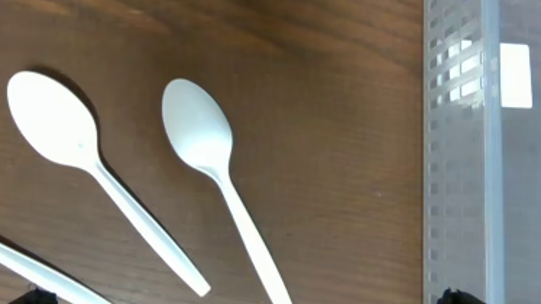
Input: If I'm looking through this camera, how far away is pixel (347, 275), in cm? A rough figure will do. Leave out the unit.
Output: 30
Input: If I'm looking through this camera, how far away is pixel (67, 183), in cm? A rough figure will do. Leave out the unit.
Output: 28
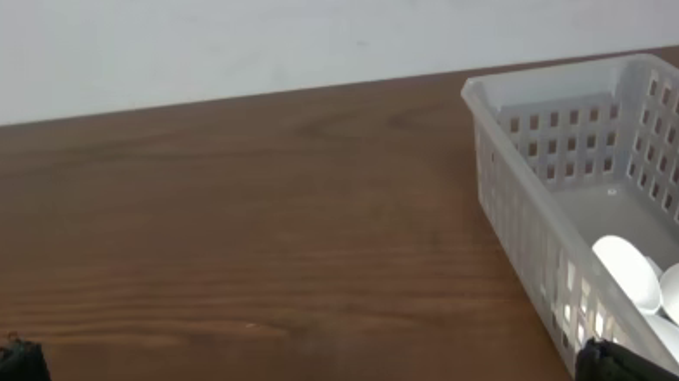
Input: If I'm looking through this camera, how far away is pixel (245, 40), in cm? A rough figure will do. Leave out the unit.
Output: 59
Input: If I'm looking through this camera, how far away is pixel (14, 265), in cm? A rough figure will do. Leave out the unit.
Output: 41
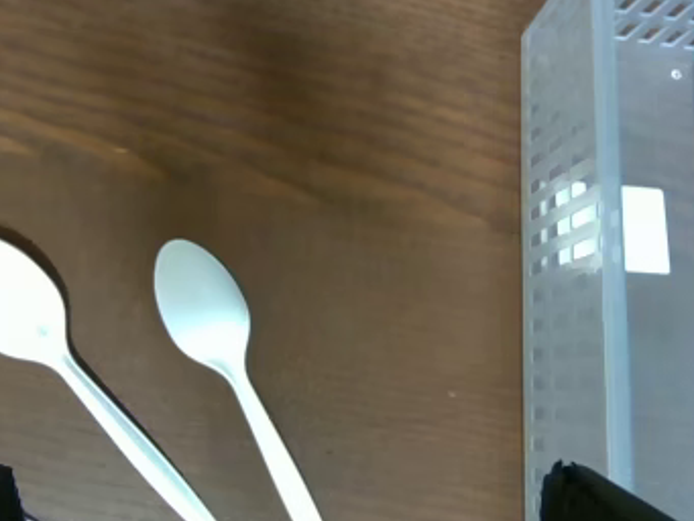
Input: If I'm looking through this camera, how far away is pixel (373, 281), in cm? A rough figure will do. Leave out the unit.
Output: 32
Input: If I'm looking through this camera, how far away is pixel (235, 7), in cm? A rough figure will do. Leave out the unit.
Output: 33
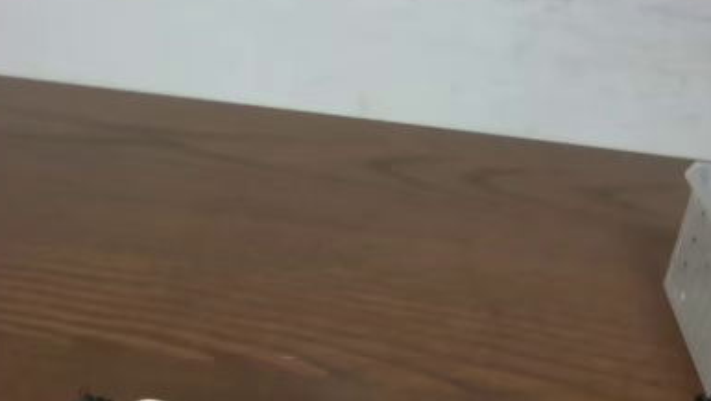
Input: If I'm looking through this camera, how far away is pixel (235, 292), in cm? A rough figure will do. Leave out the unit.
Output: 38
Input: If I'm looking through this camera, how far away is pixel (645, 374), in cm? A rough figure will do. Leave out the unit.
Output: 34
